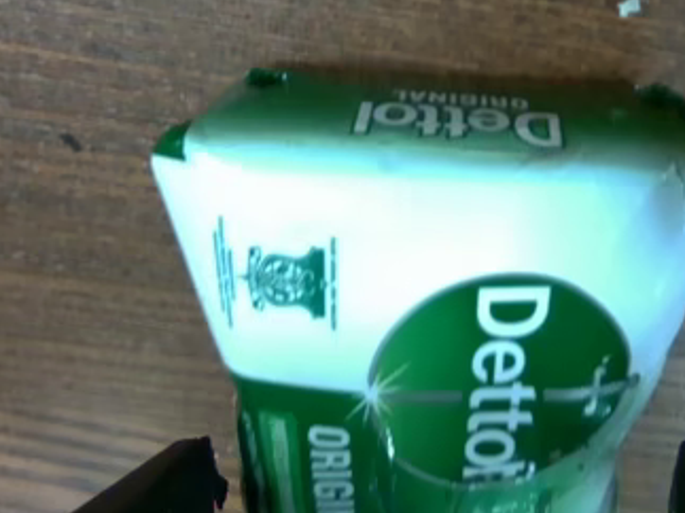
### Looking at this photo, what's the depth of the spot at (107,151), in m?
0.099 m

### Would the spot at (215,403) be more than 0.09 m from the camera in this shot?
Yes

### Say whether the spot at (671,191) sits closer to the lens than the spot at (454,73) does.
Yes

